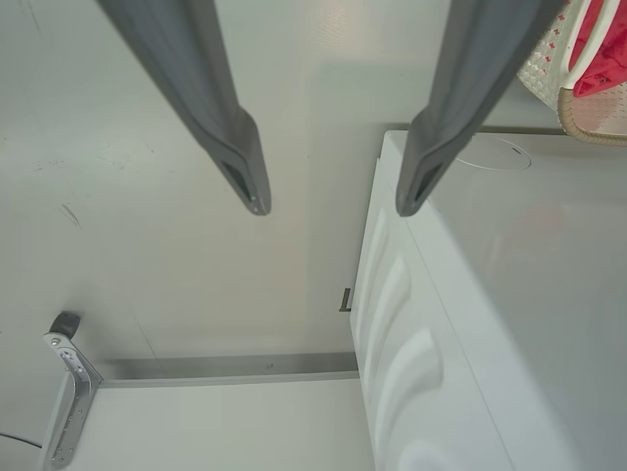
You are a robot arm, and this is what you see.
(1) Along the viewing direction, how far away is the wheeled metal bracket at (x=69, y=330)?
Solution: 0.632 metres.
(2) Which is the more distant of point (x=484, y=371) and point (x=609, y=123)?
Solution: Point (x=609, y=123).
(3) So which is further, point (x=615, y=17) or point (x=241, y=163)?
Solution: Point (x=615, y=17).
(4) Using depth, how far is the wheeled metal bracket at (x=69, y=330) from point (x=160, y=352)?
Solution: 0.193 metres.
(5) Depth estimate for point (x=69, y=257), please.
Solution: 0.557 metres.
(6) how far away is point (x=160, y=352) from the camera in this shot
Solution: 0.763 metres.
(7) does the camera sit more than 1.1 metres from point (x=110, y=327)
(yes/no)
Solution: No.
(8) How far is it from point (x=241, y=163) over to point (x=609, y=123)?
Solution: 0.414 metres.
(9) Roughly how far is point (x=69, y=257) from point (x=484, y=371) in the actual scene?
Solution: 0.624 metres.
